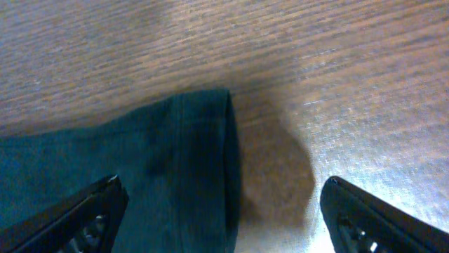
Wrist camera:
Quick one: lateral offset from the jaws to the cloth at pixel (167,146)? Give it in mm. Count right as positive. -27
How far must I push the gripper forward so the fingertips line up with the cloth? Give it in mm. 25
How far should the fingers shift up or down, in the wrist frame, to be in line with the cloth? Give it in mm. Positive means down. -16
